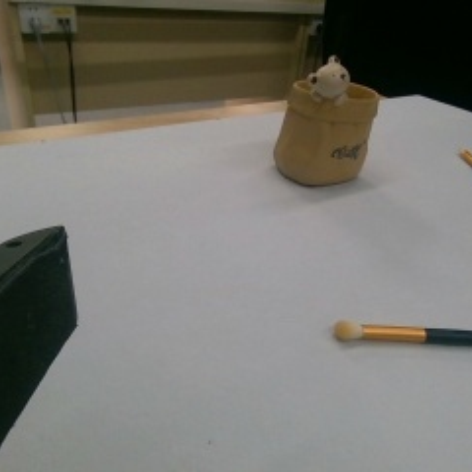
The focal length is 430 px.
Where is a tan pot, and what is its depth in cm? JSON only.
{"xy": [325, 134], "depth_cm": 35.4}
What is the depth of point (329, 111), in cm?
34.4
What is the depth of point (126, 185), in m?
0.350
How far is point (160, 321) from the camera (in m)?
0.225
